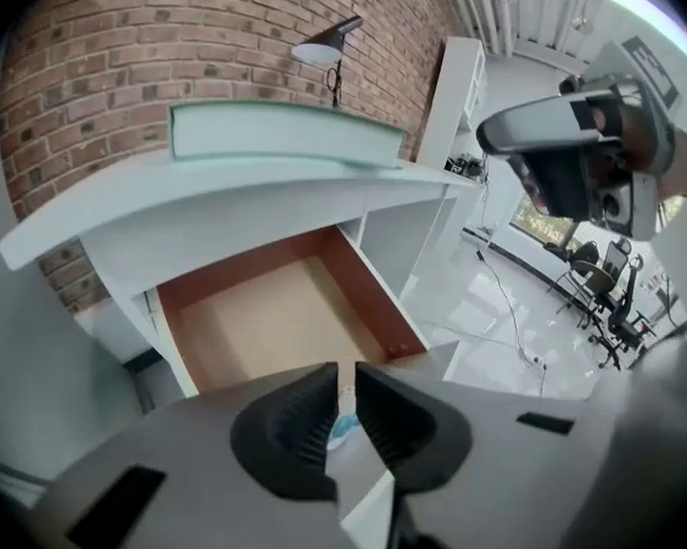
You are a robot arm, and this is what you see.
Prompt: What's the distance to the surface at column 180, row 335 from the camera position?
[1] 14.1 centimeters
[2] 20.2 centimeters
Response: 2

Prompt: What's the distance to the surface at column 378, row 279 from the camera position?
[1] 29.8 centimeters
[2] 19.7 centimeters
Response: 1

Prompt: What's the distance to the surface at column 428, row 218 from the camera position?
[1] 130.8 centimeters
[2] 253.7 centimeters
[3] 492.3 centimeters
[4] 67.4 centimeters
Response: 4

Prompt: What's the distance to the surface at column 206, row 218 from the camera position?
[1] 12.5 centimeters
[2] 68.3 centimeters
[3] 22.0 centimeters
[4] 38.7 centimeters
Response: 1

